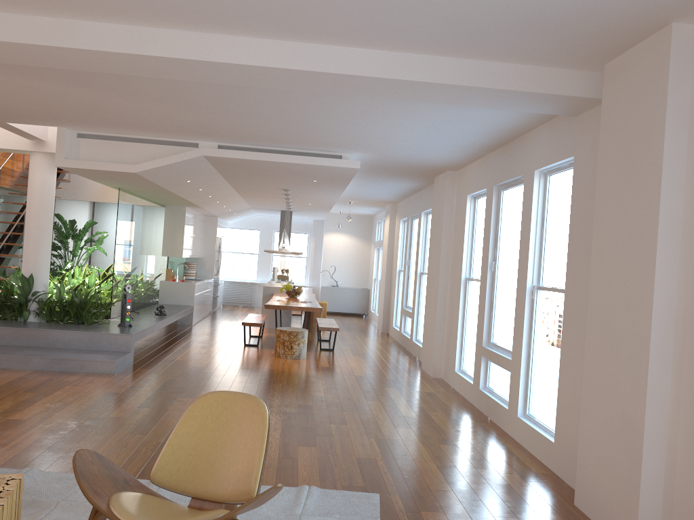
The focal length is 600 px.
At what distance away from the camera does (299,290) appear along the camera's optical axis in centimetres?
1089

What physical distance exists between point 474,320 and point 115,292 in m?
5.20

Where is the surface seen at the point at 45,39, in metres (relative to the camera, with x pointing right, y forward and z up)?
(-1.84, 3.67, 1.35)

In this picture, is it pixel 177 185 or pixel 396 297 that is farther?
pixel 396 297

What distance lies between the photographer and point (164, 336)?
985 centimetres

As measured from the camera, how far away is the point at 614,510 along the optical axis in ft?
11.0

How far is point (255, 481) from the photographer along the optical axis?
271cm

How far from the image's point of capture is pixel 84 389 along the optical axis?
5.89 metres

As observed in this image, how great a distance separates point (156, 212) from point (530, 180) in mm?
7618

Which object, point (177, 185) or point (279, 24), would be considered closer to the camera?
point (279, 24)

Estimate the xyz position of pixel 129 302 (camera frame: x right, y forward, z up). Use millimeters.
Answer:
(-2867, 7932, -559)

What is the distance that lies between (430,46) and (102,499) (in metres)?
3.02

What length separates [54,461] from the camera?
12.9ft

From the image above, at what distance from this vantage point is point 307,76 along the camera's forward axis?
392 centimetres

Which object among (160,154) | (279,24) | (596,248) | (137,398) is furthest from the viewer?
(160,154)

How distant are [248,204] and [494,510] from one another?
10.3 metres

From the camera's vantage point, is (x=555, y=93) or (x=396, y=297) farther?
(x=396, y=297)

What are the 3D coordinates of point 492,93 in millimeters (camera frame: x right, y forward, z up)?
(973, 4022, 1113)

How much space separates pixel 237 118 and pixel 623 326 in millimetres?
3845

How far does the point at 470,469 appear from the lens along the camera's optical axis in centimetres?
433

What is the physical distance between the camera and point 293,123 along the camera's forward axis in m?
5.70

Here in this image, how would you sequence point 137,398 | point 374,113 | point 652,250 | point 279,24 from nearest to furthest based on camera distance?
point 652,250
point 279,24
point 374,113
point 137,398

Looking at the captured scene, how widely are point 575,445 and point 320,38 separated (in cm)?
317
